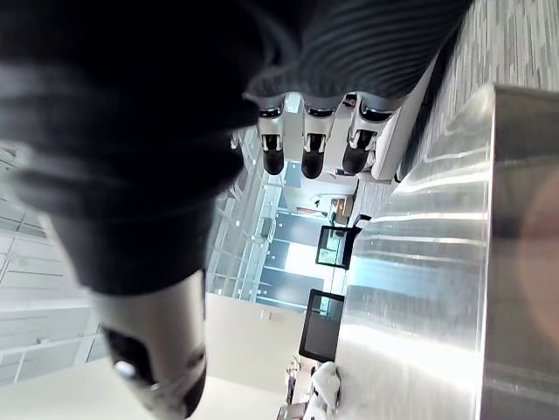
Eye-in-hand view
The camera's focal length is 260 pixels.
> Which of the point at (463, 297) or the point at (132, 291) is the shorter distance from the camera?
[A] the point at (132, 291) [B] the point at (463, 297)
[A] the point at (132, 291)
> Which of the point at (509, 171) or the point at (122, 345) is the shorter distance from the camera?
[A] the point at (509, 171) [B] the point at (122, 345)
[B] the point at (122, 345)
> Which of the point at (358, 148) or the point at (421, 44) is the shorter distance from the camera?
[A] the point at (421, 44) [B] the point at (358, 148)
[A] the point at (421, 44)
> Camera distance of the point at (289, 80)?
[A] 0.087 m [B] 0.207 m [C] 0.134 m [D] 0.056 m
[A] 0.087 m
